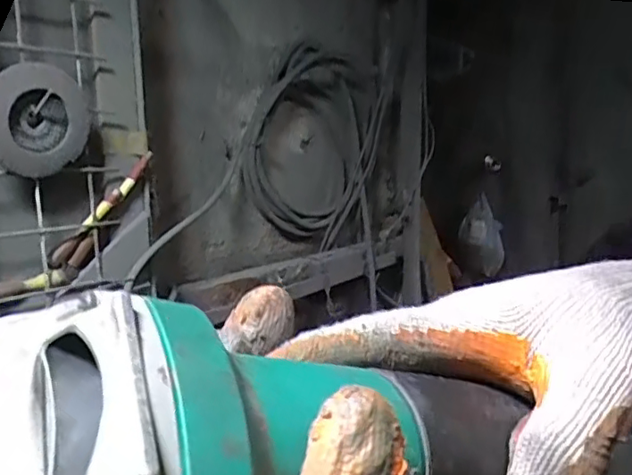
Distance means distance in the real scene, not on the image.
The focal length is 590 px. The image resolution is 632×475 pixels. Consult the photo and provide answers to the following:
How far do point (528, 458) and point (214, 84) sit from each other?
693 mm

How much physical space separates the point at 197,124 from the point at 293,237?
227 mm

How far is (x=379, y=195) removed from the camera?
109.4 centimetres

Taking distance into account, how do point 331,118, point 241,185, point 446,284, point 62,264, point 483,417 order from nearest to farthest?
point 483,417 < point 62,264 < point 241,185 < point 331,118 < point 446,284

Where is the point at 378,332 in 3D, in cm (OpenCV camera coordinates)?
(2.2, 3.4, 21.0)

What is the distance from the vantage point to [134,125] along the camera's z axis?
600 millimetres

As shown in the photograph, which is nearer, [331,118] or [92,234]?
[92,234]

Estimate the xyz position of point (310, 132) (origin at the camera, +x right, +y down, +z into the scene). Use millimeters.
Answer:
(-9, -167, 942)

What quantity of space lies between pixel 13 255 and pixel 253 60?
0.455 metres

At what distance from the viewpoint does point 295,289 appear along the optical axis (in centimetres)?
86.7

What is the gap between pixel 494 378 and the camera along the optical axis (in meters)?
0.224

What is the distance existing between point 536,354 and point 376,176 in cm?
88.1

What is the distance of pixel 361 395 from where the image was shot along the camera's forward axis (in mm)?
148

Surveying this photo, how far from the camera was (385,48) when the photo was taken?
1015mm

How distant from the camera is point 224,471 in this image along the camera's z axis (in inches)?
4.90

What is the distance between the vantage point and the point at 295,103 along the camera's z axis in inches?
35.19

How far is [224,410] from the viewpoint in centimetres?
13.3

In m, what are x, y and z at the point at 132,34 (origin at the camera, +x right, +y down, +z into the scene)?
(-0.184, -0.203, 0.592)

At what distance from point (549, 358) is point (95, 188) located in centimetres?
47.2

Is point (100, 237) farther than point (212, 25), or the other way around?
point (212, 25)

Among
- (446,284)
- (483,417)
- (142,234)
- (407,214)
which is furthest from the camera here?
(446,284)

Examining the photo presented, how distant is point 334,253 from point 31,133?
51.7cm

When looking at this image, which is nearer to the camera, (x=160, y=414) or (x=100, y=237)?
(x=160, y=414)
